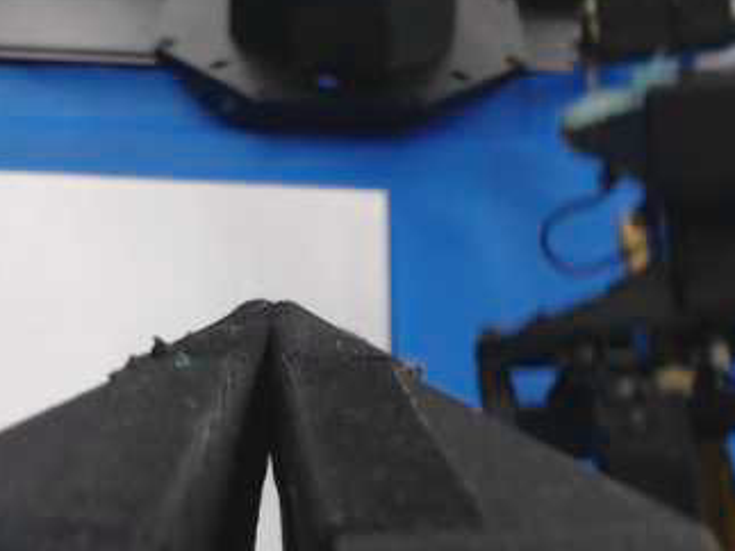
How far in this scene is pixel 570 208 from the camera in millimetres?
668

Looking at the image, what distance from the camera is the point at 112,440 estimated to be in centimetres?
7.9

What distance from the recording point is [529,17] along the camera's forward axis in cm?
86.9

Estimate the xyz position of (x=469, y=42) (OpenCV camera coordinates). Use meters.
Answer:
(0.056, -0.127, 0.799)

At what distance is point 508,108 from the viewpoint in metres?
0.772

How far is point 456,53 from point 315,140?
4.16 inches

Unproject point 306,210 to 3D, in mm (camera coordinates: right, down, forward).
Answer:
(-28, -30, 669)

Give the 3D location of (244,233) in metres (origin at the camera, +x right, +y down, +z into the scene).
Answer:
(-0.055, -0.019, 0.650)

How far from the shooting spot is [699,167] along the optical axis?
0.383 m

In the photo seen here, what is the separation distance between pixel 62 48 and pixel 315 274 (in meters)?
0.254

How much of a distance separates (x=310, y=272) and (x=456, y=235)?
0.252 ft

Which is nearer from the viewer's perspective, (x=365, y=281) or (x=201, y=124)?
(x=365, y=281)

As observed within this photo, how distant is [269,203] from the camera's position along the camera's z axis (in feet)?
2.209

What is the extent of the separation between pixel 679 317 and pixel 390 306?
0.752 ft

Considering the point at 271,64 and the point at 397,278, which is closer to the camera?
the point at 397,278

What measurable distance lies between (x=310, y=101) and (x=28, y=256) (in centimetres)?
17.9

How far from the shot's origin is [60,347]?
570 mm

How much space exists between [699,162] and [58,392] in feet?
0.891

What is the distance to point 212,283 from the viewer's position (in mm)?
614

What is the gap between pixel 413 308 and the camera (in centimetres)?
61.4

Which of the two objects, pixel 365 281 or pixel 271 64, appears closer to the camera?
pixel 365 281
